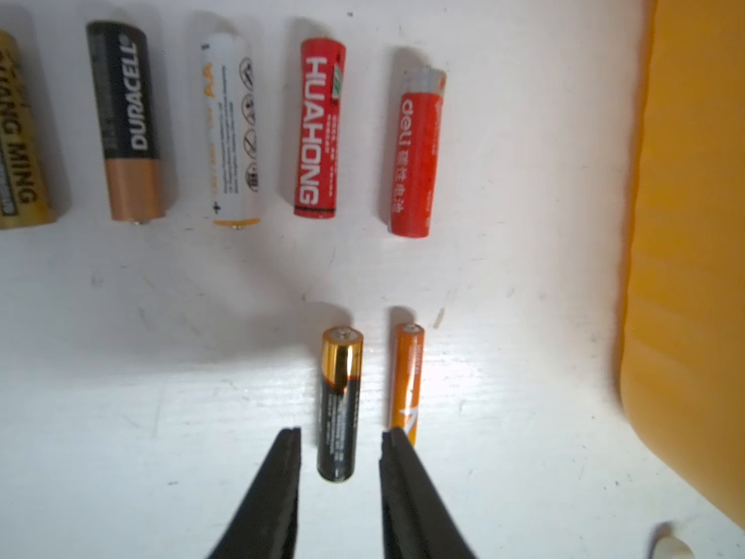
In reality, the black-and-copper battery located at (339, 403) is 1.3 cm wide.
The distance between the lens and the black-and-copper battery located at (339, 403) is 11.3 cm.
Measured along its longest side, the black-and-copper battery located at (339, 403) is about 5.0 cm.
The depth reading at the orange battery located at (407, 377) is 11.9 cm.
